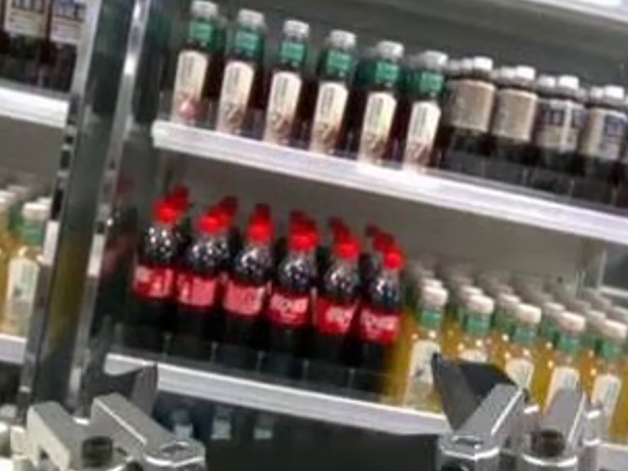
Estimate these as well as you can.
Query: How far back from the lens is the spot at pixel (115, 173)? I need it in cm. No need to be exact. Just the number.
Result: 90
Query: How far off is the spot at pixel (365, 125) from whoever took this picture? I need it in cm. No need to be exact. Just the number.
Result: 105
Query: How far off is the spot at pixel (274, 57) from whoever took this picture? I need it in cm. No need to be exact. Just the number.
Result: 105
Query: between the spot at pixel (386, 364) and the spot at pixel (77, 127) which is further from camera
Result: spot at pixel (386, 364)
